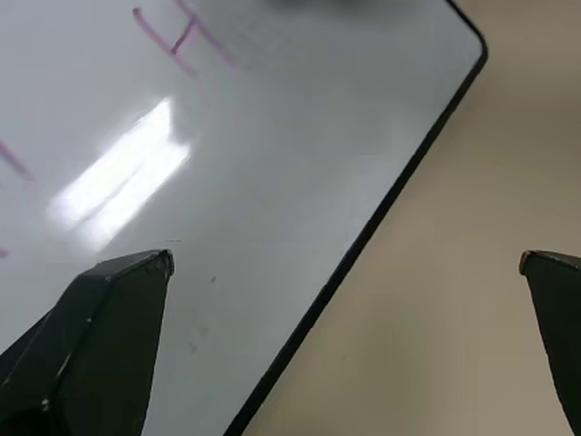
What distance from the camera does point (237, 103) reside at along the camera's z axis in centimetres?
19.2

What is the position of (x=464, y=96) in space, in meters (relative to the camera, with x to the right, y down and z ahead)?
(0.083, -0.058, 0.251)

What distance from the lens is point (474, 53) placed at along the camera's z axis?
0.844 ft

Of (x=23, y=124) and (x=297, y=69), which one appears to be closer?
(x=23, y=124)

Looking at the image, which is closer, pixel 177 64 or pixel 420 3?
pixel 177 64

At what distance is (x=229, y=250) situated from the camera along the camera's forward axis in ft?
0.57

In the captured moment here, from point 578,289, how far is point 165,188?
0.12 meters

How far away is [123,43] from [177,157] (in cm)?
4.3

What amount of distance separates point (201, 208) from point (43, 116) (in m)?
0.06

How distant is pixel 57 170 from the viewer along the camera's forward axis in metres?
0.16

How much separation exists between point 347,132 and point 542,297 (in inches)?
4.96

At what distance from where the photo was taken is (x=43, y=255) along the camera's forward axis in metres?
0.15

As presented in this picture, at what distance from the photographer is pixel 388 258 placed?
0.661 ft

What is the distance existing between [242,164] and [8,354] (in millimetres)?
127

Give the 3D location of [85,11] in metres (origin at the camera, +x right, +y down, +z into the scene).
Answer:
(-0.067, -0.068, 0.177)

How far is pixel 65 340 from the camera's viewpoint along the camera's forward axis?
6.6cm

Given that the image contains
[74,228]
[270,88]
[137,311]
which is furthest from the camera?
[270,88]

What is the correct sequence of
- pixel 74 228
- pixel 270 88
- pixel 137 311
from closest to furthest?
pixel 137 311
pixel 74 228
pixel 270 88

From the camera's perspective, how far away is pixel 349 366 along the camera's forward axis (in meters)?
0.18

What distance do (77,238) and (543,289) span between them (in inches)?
4.87

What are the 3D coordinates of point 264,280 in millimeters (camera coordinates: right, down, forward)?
(-9, 21, 177)

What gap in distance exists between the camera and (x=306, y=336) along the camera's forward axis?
177 millimetres
